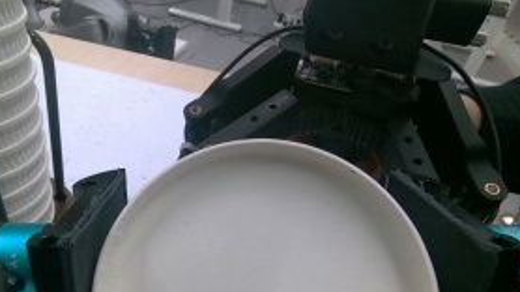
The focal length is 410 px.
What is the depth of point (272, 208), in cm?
8.1
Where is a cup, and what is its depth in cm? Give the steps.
Position in the image: (262, 287)
Endpoints: (96, 277), (434, 277)
Size in pixels = 434 − 96 = 338 px
Actual size ≈ 6.3 cm
Distance = focal length × actual size ÷ size in pixels = 410 × 6.3 ÷ 338 = 7.6 cm
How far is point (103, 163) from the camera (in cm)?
34.8
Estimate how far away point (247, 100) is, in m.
0.17
